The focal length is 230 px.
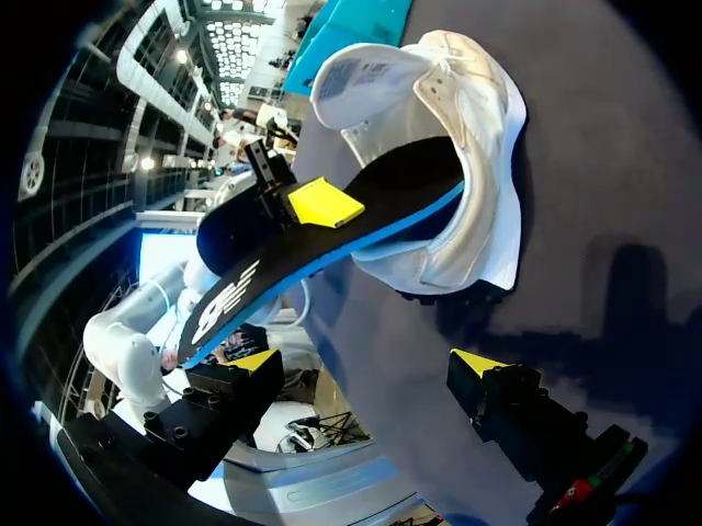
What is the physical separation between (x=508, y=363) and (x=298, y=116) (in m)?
4.893

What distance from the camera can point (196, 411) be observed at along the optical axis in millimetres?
46

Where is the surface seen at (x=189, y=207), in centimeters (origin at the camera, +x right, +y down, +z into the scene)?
(-482.5, -168.1, 474.9)

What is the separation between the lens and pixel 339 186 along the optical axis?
1.406 feet

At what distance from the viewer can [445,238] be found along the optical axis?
12.0cm

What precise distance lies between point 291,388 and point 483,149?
10.370 feet

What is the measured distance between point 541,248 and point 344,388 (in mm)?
389

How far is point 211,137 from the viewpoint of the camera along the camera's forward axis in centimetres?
456.9

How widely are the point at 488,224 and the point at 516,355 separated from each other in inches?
4.36

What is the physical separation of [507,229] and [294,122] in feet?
8.746

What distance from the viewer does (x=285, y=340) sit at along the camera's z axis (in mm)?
1435

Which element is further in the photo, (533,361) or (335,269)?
(335,269)

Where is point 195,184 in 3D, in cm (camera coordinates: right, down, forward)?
(-463.2, -230.1, 468.4)

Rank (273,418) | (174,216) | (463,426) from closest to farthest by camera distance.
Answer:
1. (463,426)
2. (273,418)
3. (174,216)

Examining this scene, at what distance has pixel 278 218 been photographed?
0.562 ft

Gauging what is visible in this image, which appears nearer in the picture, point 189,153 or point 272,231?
point 272,231

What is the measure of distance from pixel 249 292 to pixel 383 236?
6.4 cm

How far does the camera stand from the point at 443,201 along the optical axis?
0.345 feet

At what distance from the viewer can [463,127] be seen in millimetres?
103

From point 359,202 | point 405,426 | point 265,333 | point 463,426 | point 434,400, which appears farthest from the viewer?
point 265,333

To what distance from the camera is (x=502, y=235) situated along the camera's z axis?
0.144 metres

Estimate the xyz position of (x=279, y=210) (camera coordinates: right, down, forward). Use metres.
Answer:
(-0.069, -0.046, 0.168)

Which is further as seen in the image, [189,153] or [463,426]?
[189,153]
